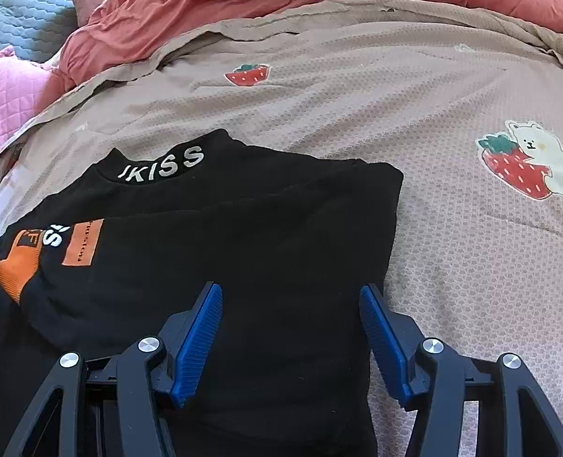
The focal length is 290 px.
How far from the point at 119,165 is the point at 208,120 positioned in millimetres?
105

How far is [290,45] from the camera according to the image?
33.0 centimetres

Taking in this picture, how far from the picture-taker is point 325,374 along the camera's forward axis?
0.119m

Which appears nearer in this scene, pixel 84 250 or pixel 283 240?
pixel 283 240

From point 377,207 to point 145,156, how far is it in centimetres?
23.5

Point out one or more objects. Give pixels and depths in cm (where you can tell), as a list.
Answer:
- bedsheet (434,97): 21.8 cm
- orange cuff (18,270)

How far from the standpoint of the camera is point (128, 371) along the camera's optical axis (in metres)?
0.064

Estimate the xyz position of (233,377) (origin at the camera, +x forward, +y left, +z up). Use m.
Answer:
(0.125, 0.024, -0.072)

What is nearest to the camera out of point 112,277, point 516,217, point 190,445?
point 190,445

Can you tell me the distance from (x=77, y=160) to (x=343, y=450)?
0.425 meters

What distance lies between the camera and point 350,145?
0.683 ft

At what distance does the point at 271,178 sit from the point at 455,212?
0.414 feet

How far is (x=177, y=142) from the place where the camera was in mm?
268

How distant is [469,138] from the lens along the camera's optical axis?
0.604 ft

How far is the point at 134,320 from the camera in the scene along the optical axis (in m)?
0.159

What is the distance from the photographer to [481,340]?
0.113 metres

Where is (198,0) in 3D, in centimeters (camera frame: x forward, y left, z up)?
(37.7, 15.3, 40.4)

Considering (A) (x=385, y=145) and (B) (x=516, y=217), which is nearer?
(B) (x=516, y=217)
